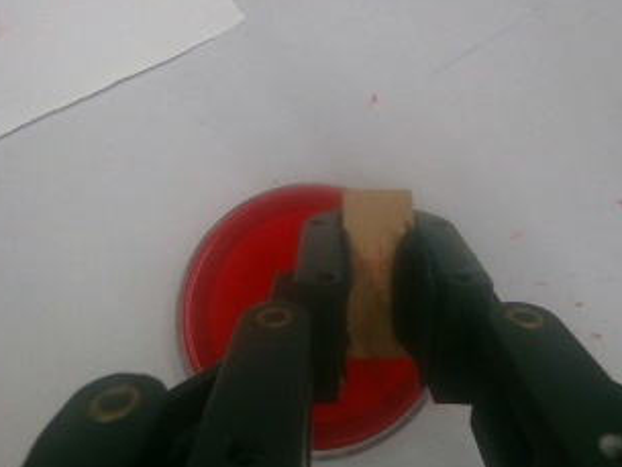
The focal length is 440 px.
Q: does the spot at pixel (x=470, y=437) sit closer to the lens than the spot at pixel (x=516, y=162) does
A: Yes
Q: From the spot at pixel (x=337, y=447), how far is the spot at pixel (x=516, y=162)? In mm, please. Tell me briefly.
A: The spot at pixel (x=337, y=447) and the spot at pixel (x=516, y=162) are 119 mm apart.
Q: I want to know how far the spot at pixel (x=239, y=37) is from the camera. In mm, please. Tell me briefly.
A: In camera coordinates, the spot at pixel (x=239, y=37) has a depth of 176 mm.
